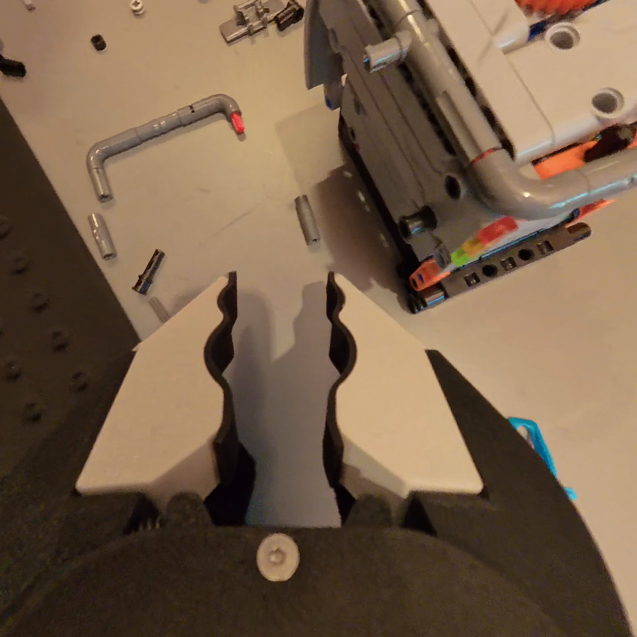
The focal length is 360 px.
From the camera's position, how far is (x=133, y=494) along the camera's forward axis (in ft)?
0.192

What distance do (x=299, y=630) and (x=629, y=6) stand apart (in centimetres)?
12.5

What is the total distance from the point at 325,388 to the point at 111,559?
125mm

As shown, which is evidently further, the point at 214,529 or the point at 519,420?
the point at 519,420

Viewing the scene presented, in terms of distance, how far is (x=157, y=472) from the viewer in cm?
6.2

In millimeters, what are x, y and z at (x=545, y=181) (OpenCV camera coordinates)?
(43, -27, 74)

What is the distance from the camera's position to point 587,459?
166 mm

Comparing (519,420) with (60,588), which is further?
(519,420)

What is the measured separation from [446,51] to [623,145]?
0.040m

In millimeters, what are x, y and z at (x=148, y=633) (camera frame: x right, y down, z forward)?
(-21, 37, 42)

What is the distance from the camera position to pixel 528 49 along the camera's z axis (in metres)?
0.077

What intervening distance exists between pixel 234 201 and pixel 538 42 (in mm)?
138

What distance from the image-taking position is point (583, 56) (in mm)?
77

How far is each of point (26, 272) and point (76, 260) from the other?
0.022 m

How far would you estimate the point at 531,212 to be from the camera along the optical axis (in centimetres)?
7.4

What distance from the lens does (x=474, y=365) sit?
172mm

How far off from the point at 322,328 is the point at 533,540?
4.76 inches

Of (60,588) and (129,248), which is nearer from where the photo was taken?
(60,588)

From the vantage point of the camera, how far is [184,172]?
184mm

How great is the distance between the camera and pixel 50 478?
0.059 m

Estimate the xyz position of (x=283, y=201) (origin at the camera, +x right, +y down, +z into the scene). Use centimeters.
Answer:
(-2.0, -6.1, 18.2)
